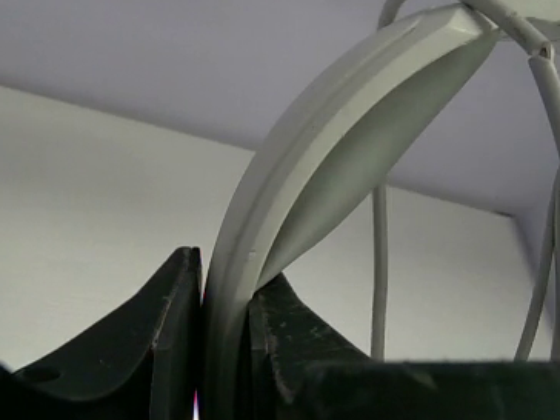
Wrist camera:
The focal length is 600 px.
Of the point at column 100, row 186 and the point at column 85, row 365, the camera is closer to the point at column 85, row 365.
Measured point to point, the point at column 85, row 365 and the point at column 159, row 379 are 1.0 cm apart.
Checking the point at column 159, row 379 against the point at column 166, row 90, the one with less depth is the point at column 159, row 379.
